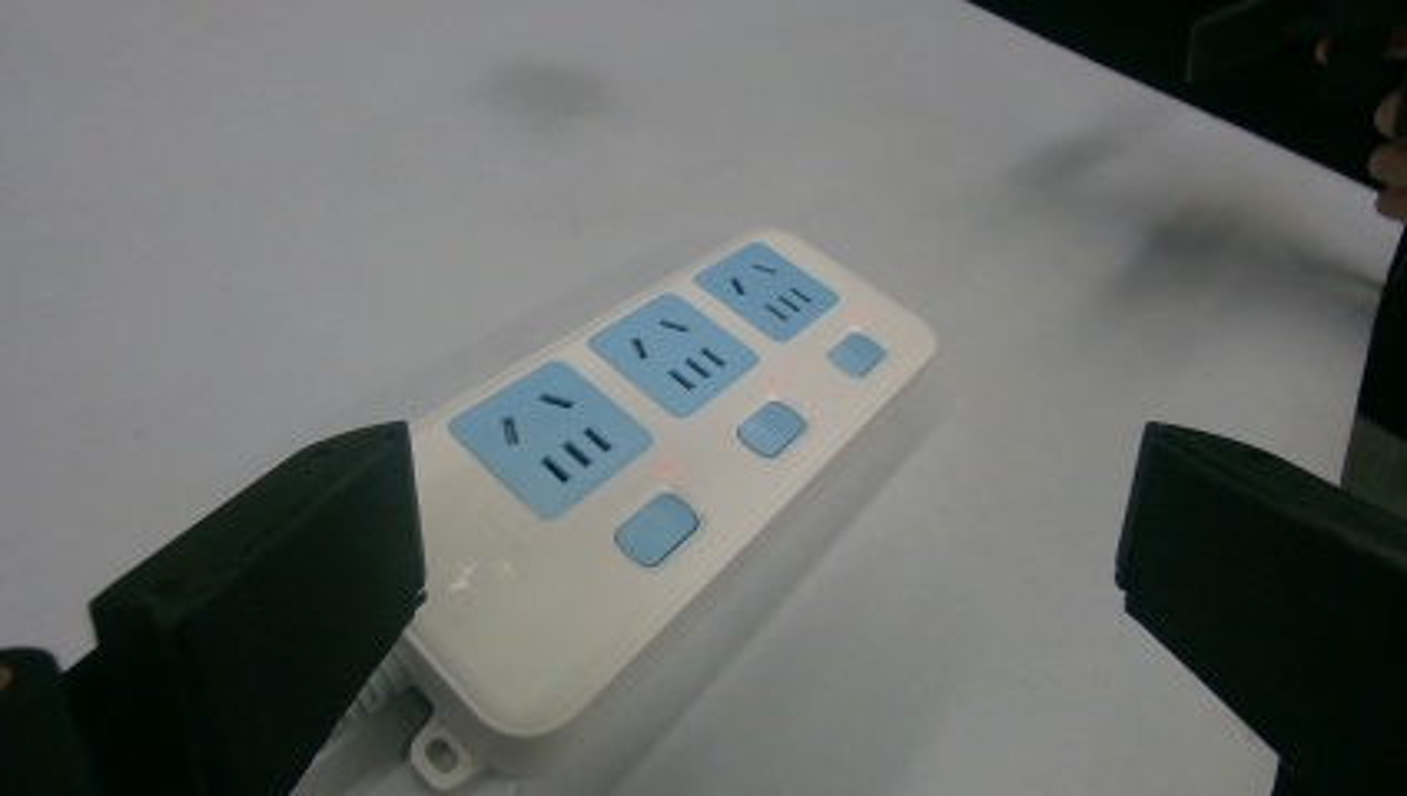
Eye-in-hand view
After setting the jaws for the white power strip and then reaching for the small blue button located at (658, 529), is the jaw gap too wide or too narrow? too wide
Which would take more copies to span the length of a table: the white power strip or the small blue button located at (658, 529)? the small blue button
